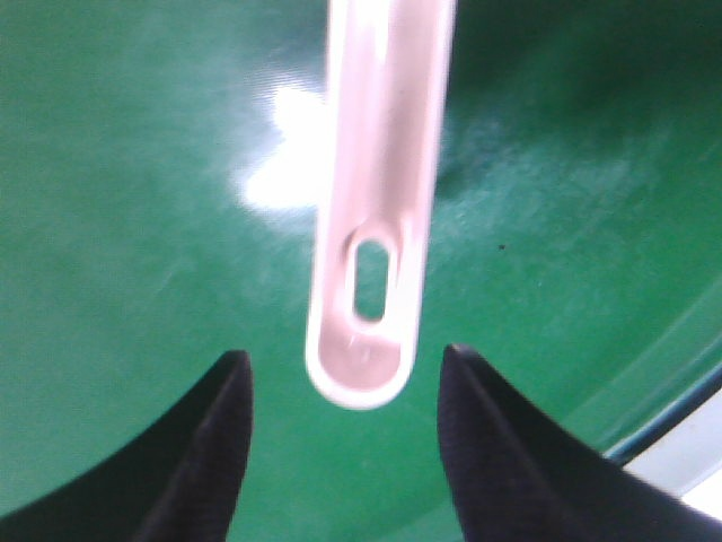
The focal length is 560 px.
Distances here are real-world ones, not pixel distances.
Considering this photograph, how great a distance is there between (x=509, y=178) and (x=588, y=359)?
0.091 m

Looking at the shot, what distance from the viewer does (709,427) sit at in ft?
0.738

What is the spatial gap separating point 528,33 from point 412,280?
108 mm

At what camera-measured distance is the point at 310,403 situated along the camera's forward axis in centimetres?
30.1

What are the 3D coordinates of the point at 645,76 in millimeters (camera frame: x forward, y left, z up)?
(191, -101, 59)

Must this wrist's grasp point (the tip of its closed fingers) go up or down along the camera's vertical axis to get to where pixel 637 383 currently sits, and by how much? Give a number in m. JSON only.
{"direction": "down", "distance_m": 0.028}

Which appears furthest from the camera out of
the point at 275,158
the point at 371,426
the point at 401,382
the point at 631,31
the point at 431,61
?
the point at 371,426

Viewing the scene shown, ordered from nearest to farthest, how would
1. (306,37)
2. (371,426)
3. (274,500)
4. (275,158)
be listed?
(306,37) → (275,158) → (371,426) → (274,500)

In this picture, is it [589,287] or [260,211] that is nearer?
[589,287]

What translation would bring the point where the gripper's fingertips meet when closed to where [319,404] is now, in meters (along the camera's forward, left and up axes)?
(0.179, 0.015, -0.053)

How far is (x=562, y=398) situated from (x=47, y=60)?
0.273m

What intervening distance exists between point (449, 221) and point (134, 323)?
17.9 cm

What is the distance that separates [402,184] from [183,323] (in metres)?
0.185

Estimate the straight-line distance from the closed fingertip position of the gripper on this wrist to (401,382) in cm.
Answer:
4.2

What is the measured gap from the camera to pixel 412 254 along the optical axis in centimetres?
14.2

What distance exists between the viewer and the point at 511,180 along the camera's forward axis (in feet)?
0.716

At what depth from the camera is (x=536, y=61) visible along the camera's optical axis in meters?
0.197

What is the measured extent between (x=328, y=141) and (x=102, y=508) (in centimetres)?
13.2

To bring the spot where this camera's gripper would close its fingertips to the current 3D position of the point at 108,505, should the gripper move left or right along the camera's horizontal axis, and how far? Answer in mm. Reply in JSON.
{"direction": "left", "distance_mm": 27}

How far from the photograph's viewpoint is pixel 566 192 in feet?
0.703

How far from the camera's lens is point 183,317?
29.2 centimetres

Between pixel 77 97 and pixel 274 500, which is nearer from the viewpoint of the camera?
pixel 77 97

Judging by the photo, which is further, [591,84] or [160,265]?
[160,265]

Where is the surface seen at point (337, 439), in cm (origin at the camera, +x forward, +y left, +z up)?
(30.8, 0.5, -10.4)

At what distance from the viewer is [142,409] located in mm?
333

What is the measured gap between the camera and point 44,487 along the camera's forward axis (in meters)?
0.396

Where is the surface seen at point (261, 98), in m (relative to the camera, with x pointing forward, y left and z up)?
(0.230, 0.035, 0.062)
